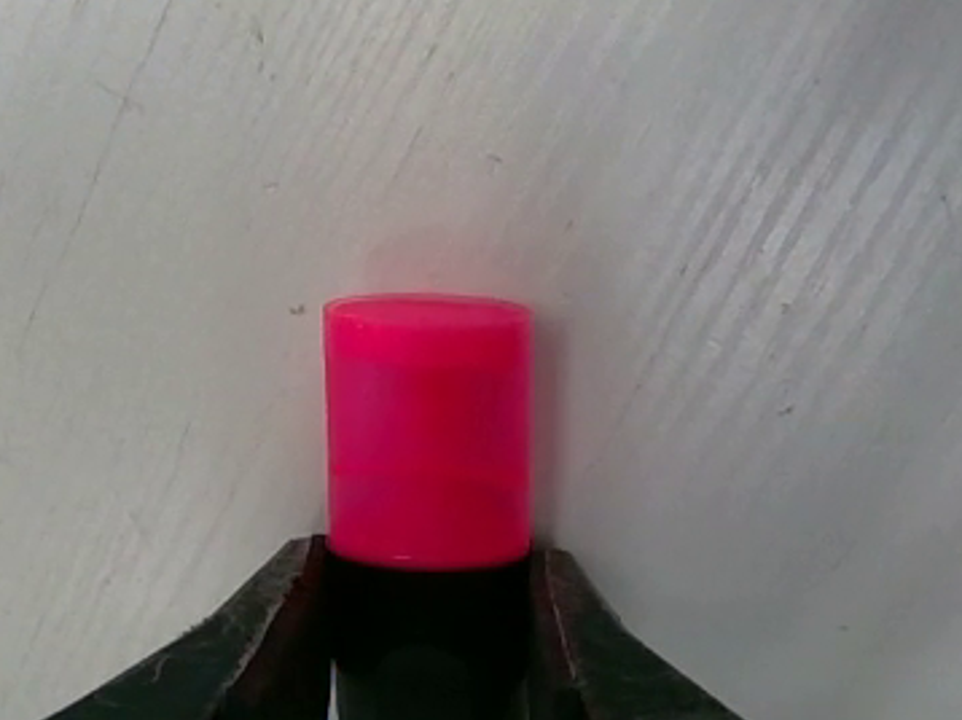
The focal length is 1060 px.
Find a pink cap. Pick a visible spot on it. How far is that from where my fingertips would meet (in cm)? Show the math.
Where the fingertips would meet: at (433, 572), depth: about 14.9 cm
Pink cap: at (425, 431), depth: about 12.5 cm
Ahead = object depth - fingertip depth = 12.5 - 14.9 = -2.4 cm
Right of the fingertips: about 0.0 cm
Down from the fingertips: about -1.9 cm
Distance = sqrt(ahead^2 + right^2 + down^2) = sqrt((-2.4)^2 + 0.0^2 + (-1.9)^2) = 3.1 cm
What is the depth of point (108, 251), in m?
0.137
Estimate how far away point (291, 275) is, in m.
0.137
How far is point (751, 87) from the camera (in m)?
0.125
